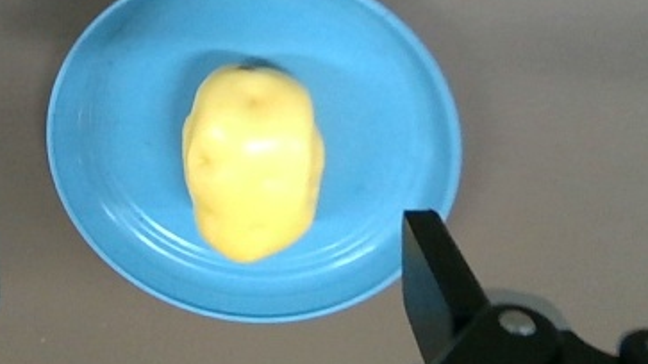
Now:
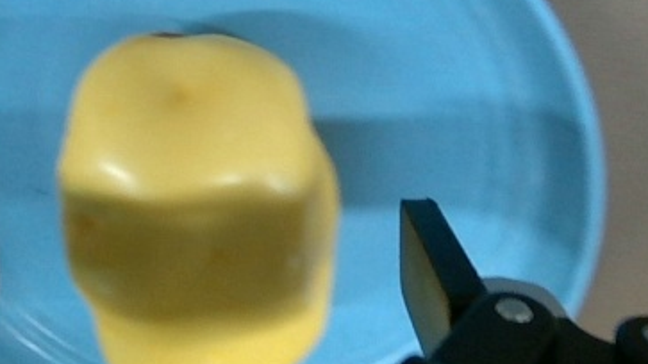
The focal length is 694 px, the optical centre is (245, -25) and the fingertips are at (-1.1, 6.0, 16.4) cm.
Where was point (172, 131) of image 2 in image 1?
[250, 118]
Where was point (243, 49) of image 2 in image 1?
[283, 78]
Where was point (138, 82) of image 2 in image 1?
[232, 94]
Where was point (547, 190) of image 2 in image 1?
[433, 162]
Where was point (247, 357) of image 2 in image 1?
[271, 234]
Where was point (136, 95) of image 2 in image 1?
[232, 100]
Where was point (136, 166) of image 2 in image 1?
[233, 135]
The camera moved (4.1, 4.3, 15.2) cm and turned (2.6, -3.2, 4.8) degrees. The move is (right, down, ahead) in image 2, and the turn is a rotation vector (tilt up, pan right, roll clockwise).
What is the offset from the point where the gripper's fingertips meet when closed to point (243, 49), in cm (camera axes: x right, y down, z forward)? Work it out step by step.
Match in image 1: (283, 78)
Lens distortion: small
With the camera's turn undone = (283, 78) rotated by (-2.6, 3.2, -4.8) degrees = (332, 106)
Disparity in x = 332 - 243 = 89 px
Pixels from centre = 332 - 245 = 87 px
Depth = (focal length × move right - pixels from centre × move ahead) / disparity = (694 × 4.1 - 87 × 15.2) / 89 = (2845.4 - 1322.4) / 89 = 1523 / 89 = 17.1 cm
Right of the camera = (x - centre x) × depth / focal length = (243 - 245) × 17.1 / 694 = 0.0 cm
Down from the camera = (y - centre y) × depth / focal length = (49 - (-25)) × 17.1 / 694 = 1.8 cm
From the fingertips = (right, down, depth) - fingertips = (0.0, 1.8, 17.1) - (-1.1, 6.0, 16.4) = (1.1, -4.2, 0.7) cm
Would the fingertips close on that exact spot? no
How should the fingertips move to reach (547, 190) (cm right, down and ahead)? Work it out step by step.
Match in image 1: (433, 162)
Lens distortion: small
With the camera's turn undone = (433, 162) rotated by (-2.6, 3.2, -4.8) degrees = (495, 181)
Disparity in x = 495 - 547 = -52 px
Pixels from centre = 495 - 245 = 250 px
Depth = (focal length × move right - pixels from centre × move ahead) / disparity = (694 × 4.1 - 250 × 15.2) / (-52) = (2845.4 - 3800) / (-52) = -954.6 / (-52) = 18.4 cm
Right of the camera = (x - centre x) × depth / focal length = (547 - 245) × 18.4 / 694 = 8.0 cm
Down from the camera = (y - centre y) × depth / focal length = (190 - (-25)) × 18.4 / 694 = 5.7 cm
From the fingertips = (right, down, depth) - fingertips = (8.0, 5.7, 18.4) - (-1.1, 6.0, 16.4) = (9.1, -0.3, 2.0) cm
Would the fingertips close on that exact spot? no
